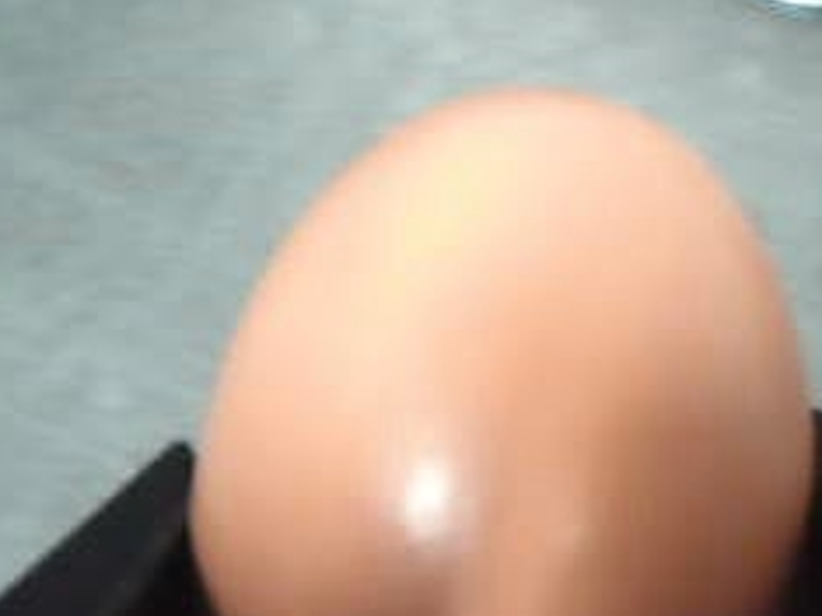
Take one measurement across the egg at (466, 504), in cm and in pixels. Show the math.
Real size ≈ 3.9 cm
Edges: (202, 458), (791, 562)
Size in pixels = √((791 - 202)² + (562 - 458)²) = 598 px
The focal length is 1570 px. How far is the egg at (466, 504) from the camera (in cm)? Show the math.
Depth = focal length × real size / size in pixels = 1570 × 3.9 / 598 = 10.2 cm
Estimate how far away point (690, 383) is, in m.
0.098
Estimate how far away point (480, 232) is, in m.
0.102
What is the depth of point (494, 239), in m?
0.101
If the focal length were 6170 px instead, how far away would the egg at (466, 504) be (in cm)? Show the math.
Depth = focal length × real size / size in pixels = 6170 × 3.9 / 598 = 40.2 cm
